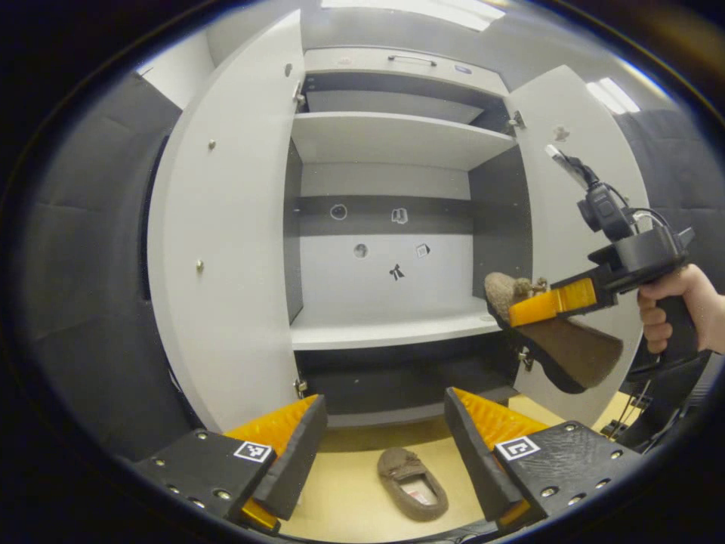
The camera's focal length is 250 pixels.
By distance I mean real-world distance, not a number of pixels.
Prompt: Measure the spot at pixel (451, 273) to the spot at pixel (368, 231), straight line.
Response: 249 mm

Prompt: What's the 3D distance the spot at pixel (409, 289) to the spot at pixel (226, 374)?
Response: 507 mm

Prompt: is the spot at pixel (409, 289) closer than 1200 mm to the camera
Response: Yes

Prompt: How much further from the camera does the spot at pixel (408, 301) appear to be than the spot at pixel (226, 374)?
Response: 460 mm

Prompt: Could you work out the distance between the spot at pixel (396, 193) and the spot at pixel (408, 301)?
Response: 314 mm

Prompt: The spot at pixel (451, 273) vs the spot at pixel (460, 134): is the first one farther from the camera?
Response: Yes

